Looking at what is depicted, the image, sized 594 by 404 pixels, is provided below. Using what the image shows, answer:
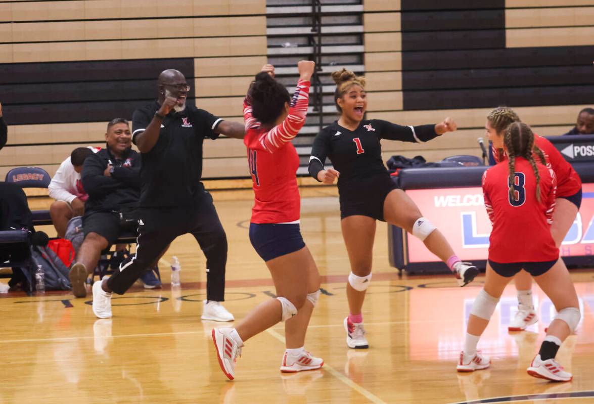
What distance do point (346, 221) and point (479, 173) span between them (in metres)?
5.50

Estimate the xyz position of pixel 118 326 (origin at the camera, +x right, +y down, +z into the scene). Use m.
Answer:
(-1.26, 0.87, 11.55)

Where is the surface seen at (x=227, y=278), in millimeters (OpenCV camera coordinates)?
(-648, 718, 15348)

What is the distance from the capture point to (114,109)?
3178 cm

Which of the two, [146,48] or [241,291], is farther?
[146,48]

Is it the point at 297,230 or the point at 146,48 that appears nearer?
the point at 297,230

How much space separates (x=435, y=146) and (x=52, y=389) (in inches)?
994

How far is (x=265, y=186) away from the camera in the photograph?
8.16m

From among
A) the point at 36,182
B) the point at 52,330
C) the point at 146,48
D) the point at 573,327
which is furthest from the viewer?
the point at 146,48

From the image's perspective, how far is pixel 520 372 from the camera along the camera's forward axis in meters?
8.51

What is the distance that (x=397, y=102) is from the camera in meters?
32.8

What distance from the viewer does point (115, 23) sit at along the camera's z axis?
104 ft

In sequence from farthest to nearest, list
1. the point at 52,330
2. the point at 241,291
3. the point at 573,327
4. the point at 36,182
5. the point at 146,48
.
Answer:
the point at 146,48
the point at 36,182
the point at 241,291
the point at 52,330
the point at 573,327

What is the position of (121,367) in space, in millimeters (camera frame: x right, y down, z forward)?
(-978, 919, 9125)

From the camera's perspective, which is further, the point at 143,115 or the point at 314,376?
the point at 143,115

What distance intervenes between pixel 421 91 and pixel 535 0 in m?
2.92

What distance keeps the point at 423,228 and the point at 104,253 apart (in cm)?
550

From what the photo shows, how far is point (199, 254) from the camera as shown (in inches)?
737

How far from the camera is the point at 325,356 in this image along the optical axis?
949cm

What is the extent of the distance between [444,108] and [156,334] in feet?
73.8

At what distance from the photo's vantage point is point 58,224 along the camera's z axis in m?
15.3

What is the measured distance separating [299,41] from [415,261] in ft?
60.5

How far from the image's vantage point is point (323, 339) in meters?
10.4
